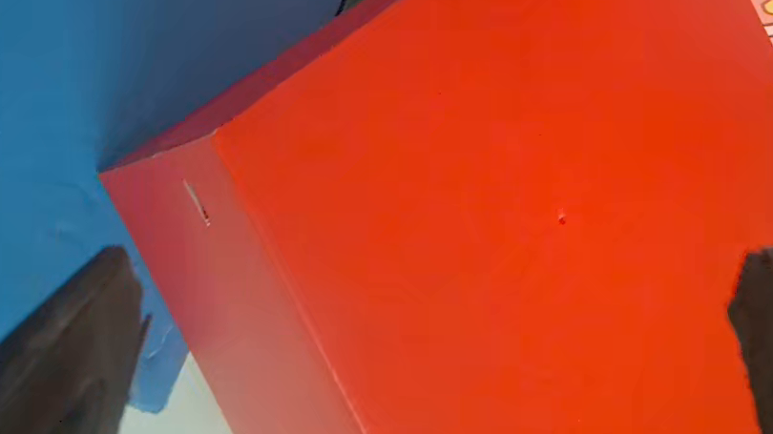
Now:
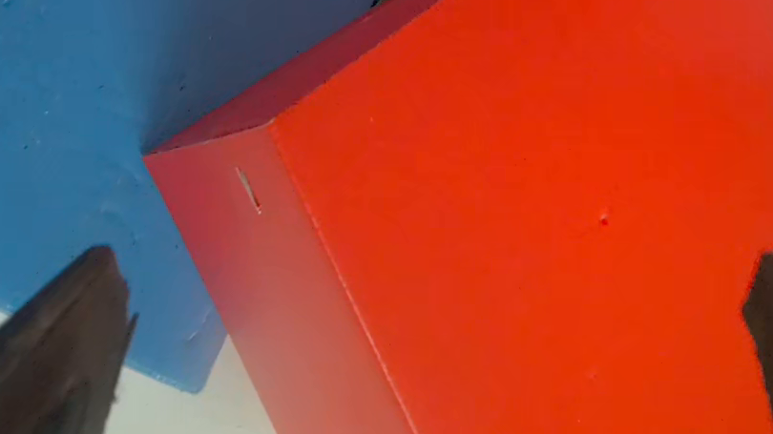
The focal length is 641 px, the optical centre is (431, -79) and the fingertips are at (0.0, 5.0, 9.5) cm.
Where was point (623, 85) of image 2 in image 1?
[581, 85]
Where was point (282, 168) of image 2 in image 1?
[228, 177]
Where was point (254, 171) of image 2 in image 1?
[201, 182]
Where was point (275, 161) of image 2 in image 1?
[220, 171]
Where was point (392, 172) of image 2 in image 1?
[342, 178]
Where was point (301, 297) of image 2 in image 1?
[253, 308]
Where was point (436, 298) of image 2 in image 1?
[388, 300]
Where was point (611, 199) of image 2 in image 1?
[570, 198]
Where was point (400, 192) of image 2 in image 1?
[350, 198]
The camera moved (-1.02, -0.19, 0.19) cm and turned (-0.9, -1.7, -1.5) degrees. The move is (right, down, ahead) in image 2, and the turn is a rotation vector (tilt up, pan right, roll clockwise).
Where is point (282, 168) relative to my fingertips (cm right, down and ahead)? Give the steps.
Match in image 1: (228, 177)
Lens distortion: small
Without the rotation = (228, 177) rotated by (0.9, 1.7, 1.5) degrees = (244, 158)
Disparity in x = 244 − 282 = -38 px
Pixels from centre = 244 − 431 = -187 px
Depth = (focal length × move right − pixels from centre × move ahead) ÷ disparity = (641 × (-1.02) − (-187) × 0.19) ÷ (-38) = (-653.82 − (-35.53)) ÷ (-38) = -618.29 ÷ (-38) = 16.3 cm
Right of the camera ≈ -3.8 cm
Down from the camera ≈ 5.9 cm
From the fingertips = (right, down, depth) − fingertips = (-3.8, 5.9, 16.3) − (0.0, 5.0, 9.5) = (-3.8, 0.9, 6.8) cm
Between the fingers? no
